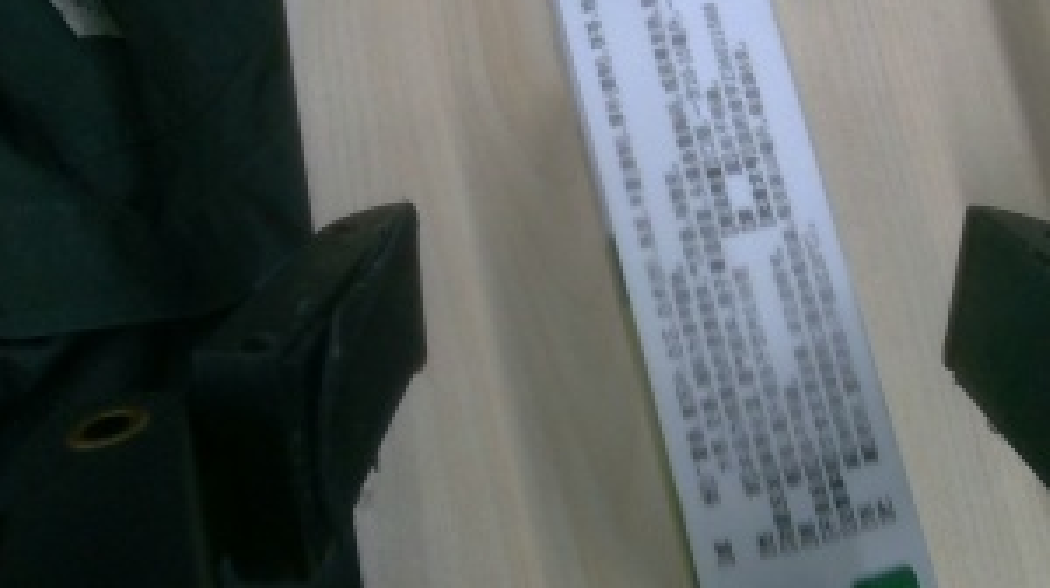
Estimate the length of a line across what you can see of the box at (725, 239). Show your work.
True size ≈ 2.7 cm
Edge pixels: (620, 266), (831, 213)
Apparent size = √((831 − 620)² + (266 − 213)²) = 218 px
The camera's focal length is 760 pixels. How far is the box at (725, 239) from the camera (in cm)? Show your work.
Distance = focal length × true size / apparent size = 760 × 2.7 / 218 = 9.4 cm
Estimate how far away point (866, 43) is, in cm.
19.5
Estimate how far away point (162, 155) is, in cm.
25.8
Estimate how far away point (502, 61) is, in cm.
19.6
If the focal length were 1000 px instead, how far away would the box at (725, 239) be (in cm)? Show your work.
Distance = focal length × true size / apparent size = 1000 × 2.7 / 218 = 12.4 cm
